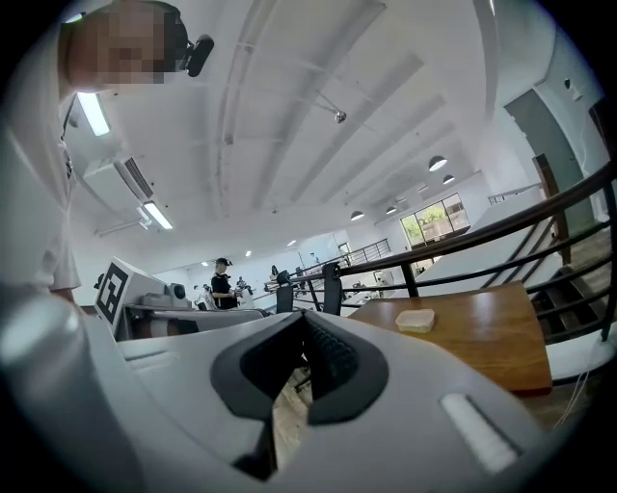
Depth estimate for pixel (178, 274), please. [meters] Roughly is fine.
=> 4.82 m
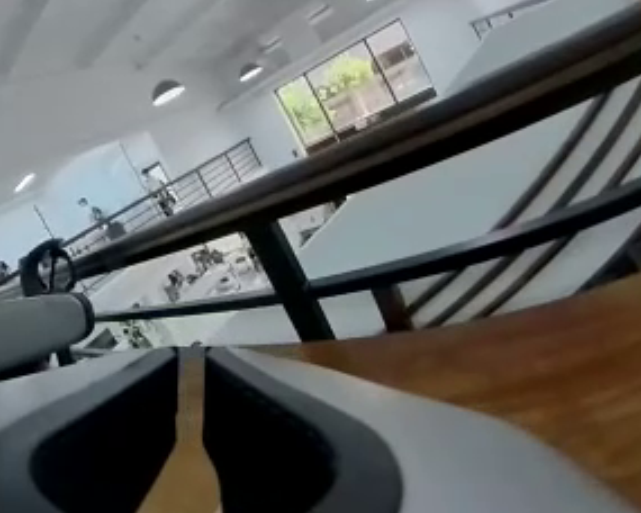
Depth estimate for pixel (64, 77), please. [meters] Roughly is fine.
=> 3.88 m
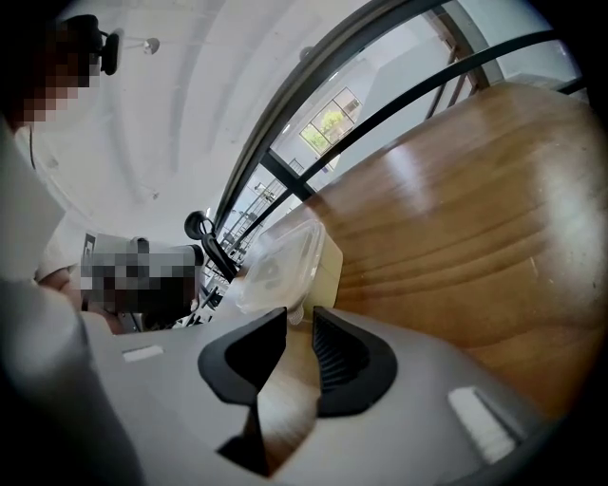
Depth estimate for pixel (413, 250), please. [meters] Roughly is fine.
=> 0.12 m
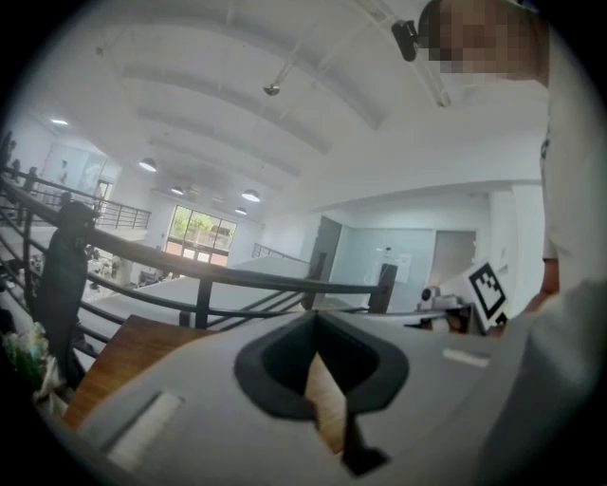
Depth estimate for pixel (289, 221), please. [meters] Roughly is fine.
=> 4.95 m
